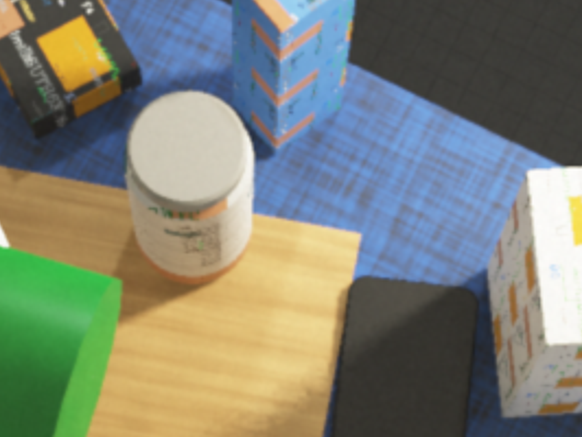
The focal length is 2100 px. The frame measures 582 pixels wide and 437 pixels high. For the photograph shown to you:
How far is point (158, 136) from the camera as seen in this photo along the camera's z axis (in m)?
1.066

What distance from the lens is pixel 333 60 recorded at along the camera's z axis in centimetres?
114.2

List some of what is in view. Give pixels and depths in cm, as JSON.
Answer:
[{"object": "phone", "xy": [401, 416], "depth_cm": 117.0}, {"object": "box", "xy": [292, 36], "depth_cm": 105.6}]

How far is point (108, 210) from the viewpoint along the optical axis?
121.0 cm

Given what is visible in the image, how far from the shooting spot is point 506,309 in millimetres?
1138

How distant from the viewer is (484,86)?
223.7 centimetres

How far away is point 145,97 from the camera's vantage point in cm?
123.2

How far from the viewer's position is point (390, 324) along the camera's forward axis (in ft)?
3.890
